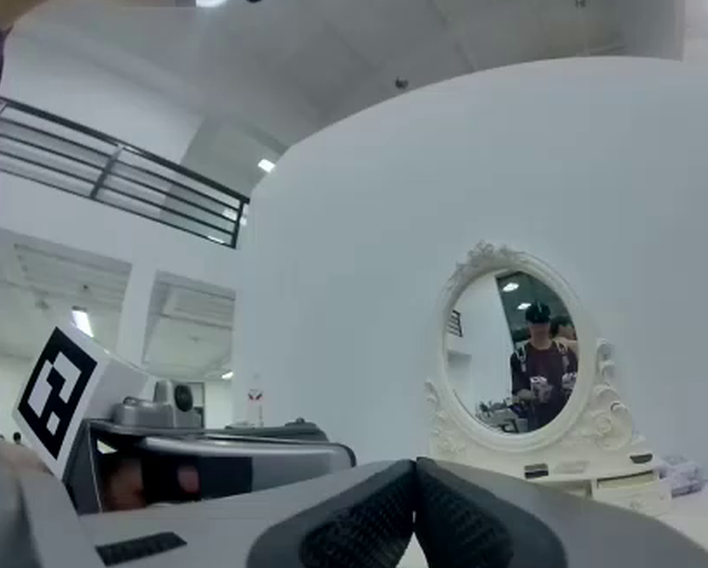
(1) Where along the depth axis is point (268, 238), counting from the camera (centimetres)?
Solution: Depth: 242.1 centimetres.
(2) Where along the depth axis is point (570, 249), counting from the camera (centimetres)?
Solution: Depth: 66.4 centimetres.
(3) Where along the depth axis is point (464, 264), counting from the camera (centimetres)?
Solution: Depth: 89.9 centimetres.
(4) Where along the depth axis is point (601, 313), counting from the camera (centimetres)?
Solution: Depth: 54.2 centimetres.
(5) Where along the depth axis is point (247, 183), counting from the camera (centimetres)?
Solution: Depth: 343.3 centimetres.
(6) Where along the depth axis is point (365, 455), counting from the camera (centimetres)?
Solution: Depth: 99.6 centimetres.
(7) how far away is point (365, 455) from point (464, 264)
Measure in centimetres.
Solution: 90.5 centimetres
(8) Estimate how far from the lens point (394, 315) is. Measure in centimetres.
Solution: 110.4 centimetres or so.
